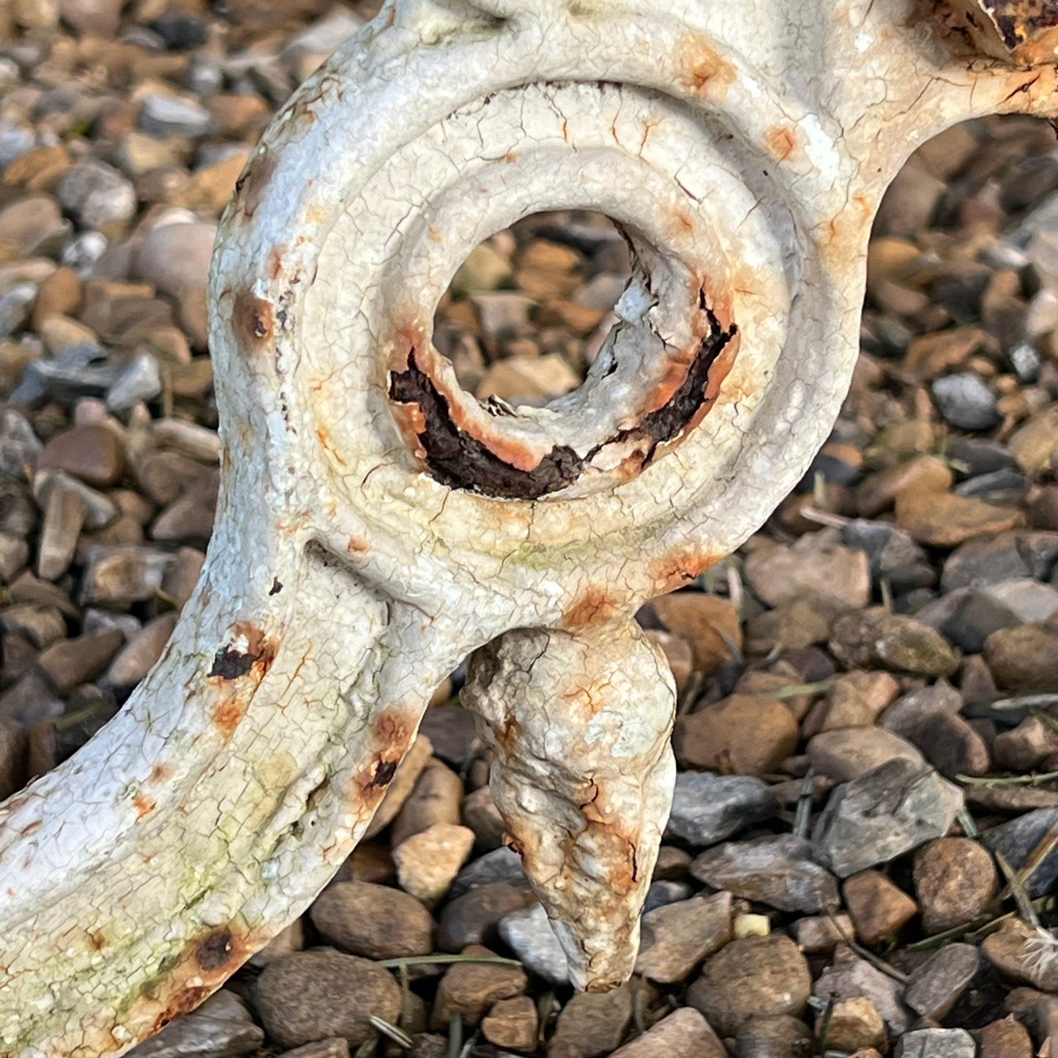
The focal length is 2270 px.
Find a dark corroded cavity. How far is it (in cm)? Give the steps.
Position in the image: (561, 459)
Edge pixels: (425, 449), (706, 399)
Apparent span = sqrt((706 - 425)**2 + (449 - 399)**2) = 285 px
Physical span ~ 4.0 cm
Depth = focal length * physical span / apparent span = 2270 * 4.0 / 285 = 31.9 cm
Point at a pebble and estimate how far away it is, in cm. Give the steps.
Position in the image: (884, 816)
Edge pixels: (813, 850), (951, 784)
Apparent span = sqrt((951 - 813)**2 + (850 - 784)**2) = 153 px
Physical span ~ 2.7 cm
Depth = focal length * physical span / apparent span = 2270 * 2.7 / 153 = 40.1 cm
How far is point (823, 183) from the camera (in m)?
0.318
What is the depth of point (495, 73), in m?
0.298
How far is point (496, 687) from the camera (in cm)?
34.1
